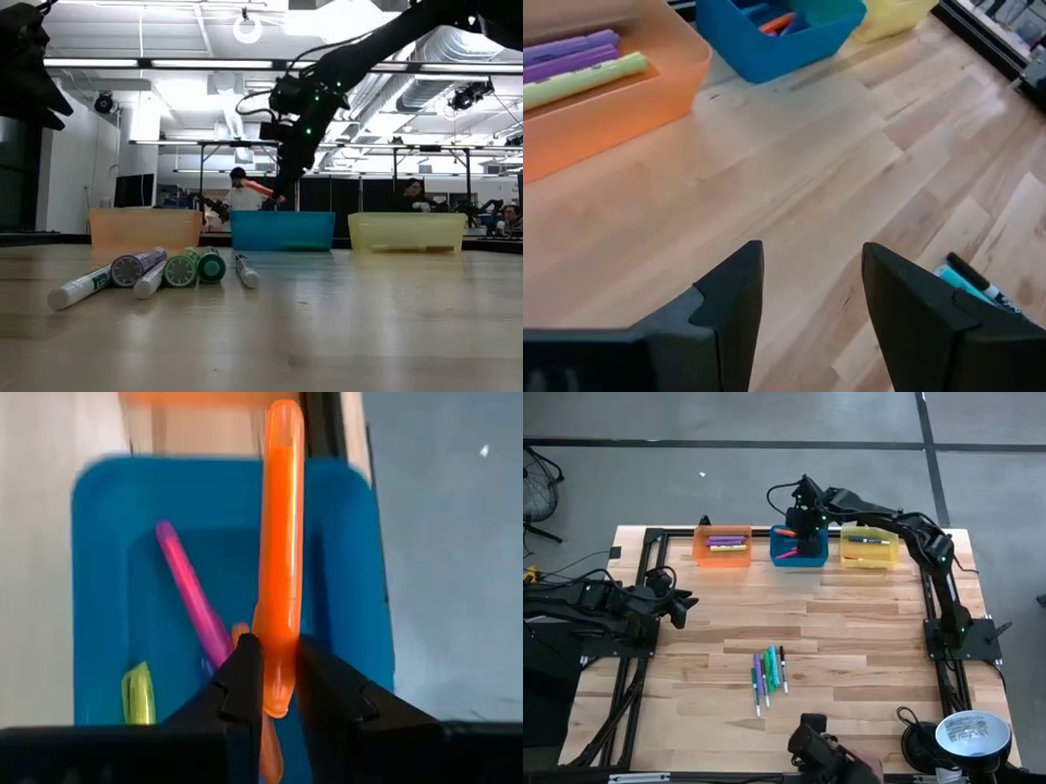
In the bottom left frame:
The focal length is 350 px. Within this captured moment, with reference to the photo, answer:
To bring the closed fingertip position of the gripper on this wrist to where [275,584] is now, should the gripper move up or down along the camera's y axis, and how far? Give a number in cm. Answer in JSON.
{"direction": "up", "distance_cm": 2.0}

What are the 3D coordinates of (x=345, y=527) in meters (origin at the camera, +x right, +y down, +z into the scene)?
(0.042, -0.030, 0.178)

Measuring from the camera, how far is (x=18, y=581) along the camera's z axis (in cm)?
18.2

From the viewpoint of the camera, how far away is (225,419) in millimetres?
221

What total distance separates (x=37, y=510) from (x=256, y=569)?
0.126 m

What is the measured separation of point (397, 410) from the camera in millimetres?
1264

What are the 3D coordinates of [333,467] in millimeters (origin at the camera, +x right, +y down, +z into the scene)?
(32, -53, 158)

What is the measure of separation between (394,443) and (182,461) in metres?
1.285

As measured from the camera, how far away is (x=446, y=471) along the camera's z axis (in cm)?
127.1

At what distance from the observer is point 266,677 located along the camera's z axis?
0.097m

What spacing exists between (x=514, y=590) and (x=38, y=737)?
60.00 inches

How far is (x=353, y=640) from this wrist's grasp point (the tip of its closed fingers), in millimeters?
79

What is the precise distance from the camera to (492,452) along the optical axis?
1328 mm

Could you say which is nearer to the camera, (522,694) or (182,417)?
(182,417)

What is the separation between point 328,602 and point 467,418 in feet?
4.847

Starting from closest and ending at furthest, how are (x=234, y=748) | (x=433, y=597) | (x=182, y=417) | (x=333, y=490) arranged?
(x=234, y=748)
(x=333, y=490)
(x=182, y=417)
(x=433, y=597)

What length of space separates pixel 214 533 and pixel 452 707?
1.203m

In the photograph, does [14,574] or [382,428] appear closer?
[14,574]

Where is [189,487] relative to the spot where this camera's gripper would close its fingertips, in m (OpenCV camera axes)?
(-0.039, -0.066, 0.054)

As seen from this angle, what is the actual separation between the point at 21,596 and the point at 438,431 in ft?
4.777

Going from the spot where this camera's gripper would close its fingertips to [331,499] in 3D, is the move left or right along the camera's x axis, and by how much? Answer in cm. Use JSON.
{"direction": "right", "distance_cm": 2.9}

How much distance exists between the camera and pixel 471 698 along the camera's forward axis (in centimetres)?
116.2

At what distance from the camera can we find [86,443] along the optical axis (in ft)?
0.658

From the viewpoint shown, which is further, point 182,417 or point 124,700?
point 182,417

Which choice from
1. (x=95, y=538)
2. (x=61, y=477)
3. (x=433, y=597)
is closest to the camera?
(x=95, y=538)

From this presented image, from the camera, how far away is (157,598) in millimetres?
195

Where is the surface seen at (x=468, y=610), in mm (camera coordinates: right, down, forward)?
(693, 75, 1210)
